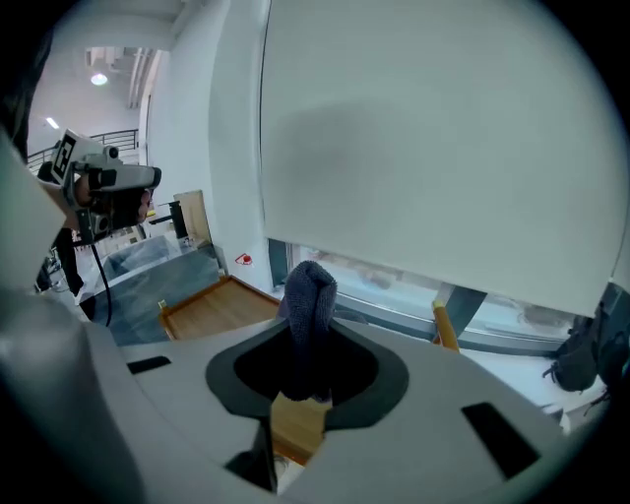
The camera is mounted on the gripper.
range pixel 232,329 to the cloth near 310,306: 372 mm
range pixel 261,200 to pixel 425,129: 663 mm
range pixel 363,261 to pixel 252,118: 739 mm
